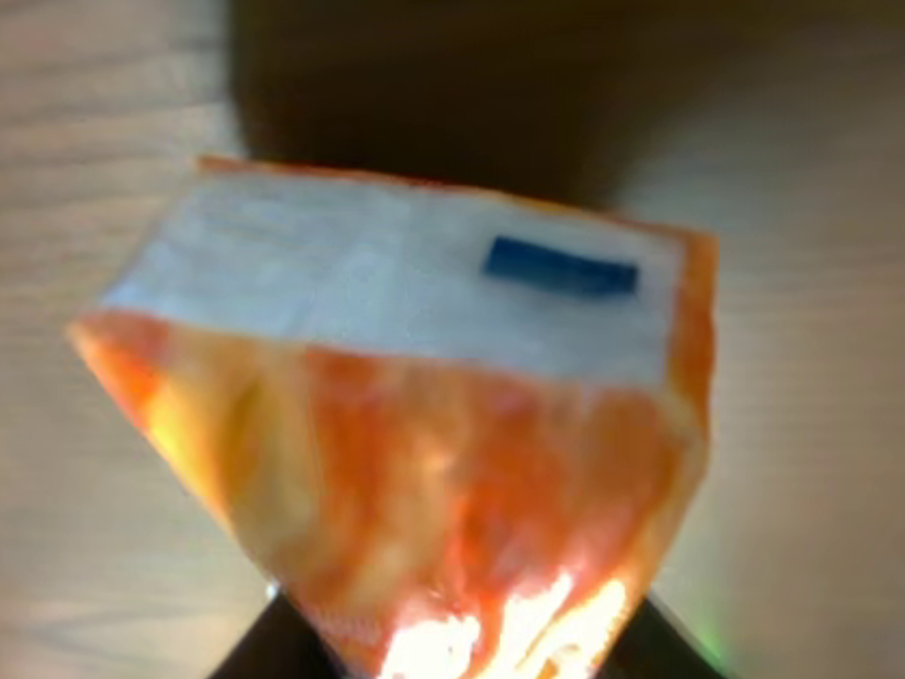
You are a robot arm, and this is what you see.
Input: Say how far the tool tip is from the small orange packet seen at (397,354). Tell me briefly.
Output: Looks like 51 mm.
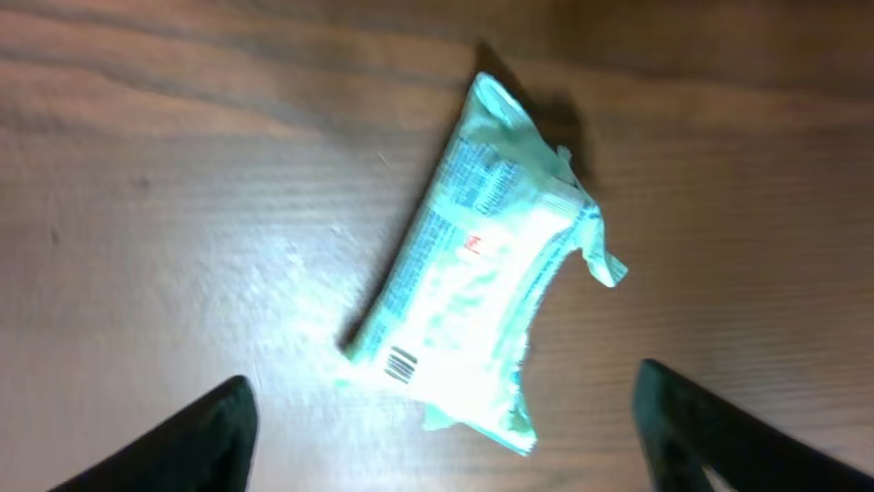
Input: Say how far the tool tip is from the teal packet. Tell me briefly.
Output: Looks like 68 mm.
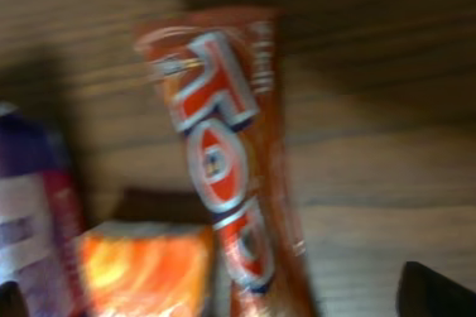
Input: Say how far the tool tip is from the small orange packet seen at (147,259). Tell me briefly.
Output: Looks like 62 mm.
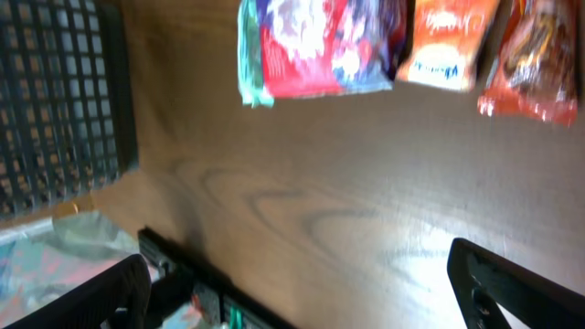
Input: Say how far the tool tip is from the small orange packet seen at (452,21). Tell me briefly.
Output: Looks like 184 mm.
